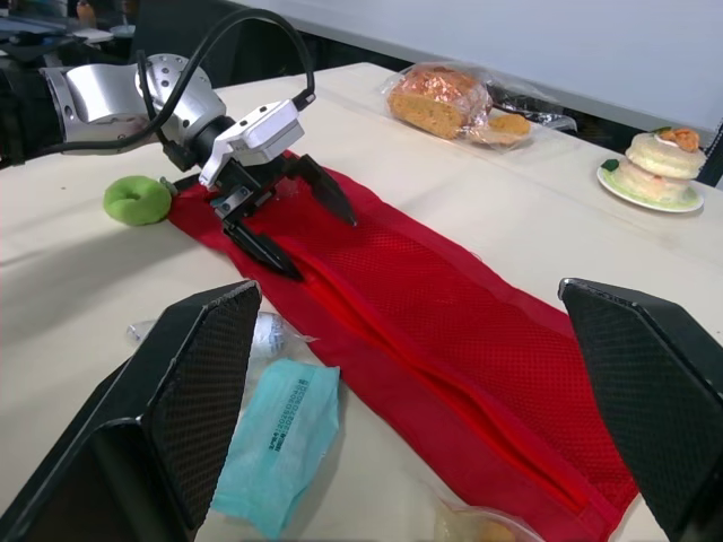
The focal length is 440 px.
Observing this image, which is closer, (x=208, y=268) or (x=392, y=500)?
(x=392, y=500)

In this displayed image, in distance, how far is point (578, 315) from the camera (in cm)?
9.5

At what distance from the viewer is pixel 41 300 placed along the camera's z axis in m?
0.333

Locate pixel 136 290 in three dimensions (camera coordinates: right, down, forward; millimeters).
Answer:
(-179, 14, 345)

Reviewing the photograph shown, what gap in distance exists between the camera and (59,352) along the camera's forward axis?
0.298m

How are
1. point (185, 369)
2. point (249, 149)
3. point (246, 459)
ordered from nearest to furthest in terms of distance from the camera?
1. point (185, 369)
2. point (246, 459)
3. point (249, 149)

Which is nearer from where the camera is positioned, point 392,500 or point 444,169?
point 392,500

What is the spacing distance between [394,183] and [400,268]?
0.170m

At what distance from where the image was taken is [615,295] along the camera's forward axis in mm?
81

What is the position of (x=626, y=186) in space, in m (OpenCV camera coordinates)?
(0.326, -0.106, 0.543)

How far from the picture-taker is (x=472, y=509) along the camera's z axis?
22.9 centimetres

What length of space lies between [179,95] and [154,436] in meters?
0.314

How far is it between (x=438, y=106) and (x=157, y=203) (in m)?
0.400

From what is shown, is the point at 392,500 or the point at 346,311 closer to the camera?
the point at 392,500

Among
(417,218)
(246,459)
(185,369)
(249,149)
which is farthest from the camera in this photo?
(417,218)

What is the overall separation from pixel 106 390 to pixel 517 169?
59.8 centimetres

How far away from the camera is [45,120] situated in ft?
0.958

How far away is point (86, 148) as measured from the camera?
0.311m

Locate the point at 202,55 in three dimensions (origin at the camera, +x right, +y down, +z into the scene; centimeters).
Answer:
(-11.4, -15.4, 31.1)

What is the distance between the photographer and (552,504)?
0.763 feet

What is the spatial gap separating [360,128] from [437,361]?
1.476 feet

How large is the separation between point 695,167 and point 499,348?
0.393 m

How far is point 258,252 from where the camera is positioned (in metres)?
0.357
